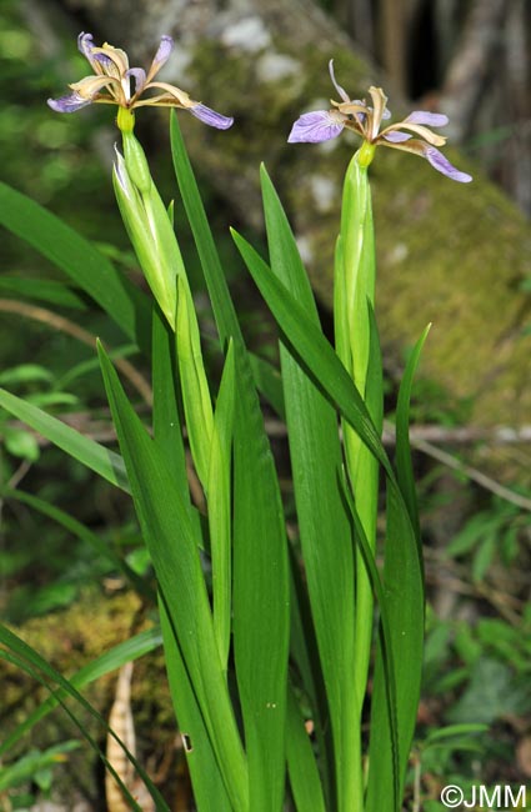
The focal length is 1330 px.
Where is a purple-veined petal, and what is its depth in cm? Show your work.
Pixel: (316, 128)
Endpoints: (289, 135), (342, 120)
Span in the image = sqrt((342 - 289)^2 + (135 - 120)^2) = 55 px
Real span ≈ 2.3 cm
Distance = focal length * real span / span in the image = 1330 * 2.3 / 55 = 55.6 cm
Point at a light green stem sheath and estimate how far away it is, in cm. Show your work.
Pixel: (355, 364)
Endpoints: (360, 149), (360, 808)
Span in the image = 808 - 149 = 659 px
Real span ≈ 28.6 cm
Distance = focal length * real span / span in the image = 1330 * 28.6 / 659 = 57.7 cm
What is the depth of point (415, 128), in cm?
56.3
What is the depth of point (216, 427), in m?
0.566
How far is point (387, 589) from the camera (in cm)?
59.5
